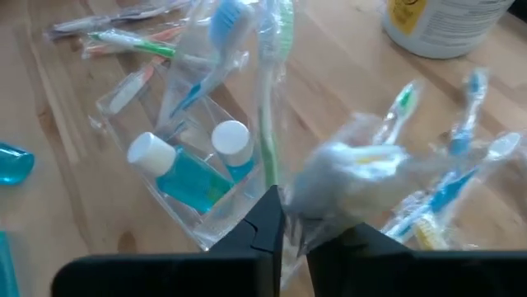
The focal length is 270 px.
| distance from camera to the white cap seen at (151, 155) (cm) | 15.4 |
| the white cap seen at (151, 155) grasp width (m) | 0.027 |
